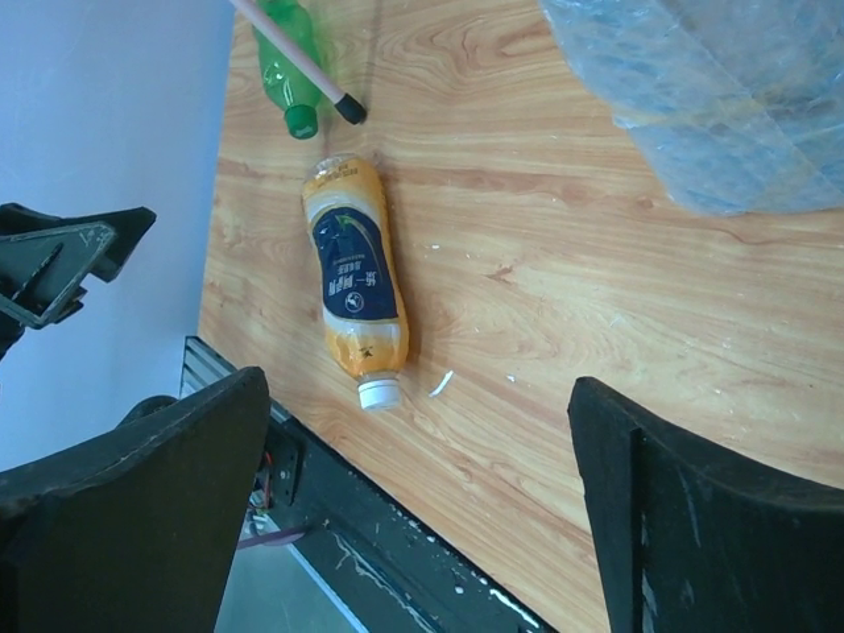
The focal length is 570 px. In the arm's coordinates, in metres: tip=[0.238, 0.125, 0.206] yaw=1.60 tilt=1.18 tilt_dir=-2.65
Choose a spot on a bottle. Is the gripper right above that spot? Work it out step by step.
Bottle: at (342, 191)
Spot straight below the gripper: (719, 373)
Error right in the image ≈ -0.274 m
Error up in the image ≈ 0.148 m
Image right, in the arm's axes = (cos(yaw), sin(yaw)) = (cos(1.60), sin(1.60)) = (-0.029, 1.000)
Image up, in the arm's axes = (-sin(yaw), cos(yaw)) = (-1.000, -0.029)
Move = error right * image right + error up * image up = -0.274 * (-0.029, 1.000) + 0.148 * (-1.000, -0.029) = (-0.140, -0.278) m
Target = tip + move = (0.238, 0.125) + (-0.140, -0.278) = (0.098, -0.153) m
Length of the move = sqrt((-0.140)^2 + (-0.278)^2) = 0.311 m
Lined up (within 0.02 m)? 0.311 >= 0.02, so no
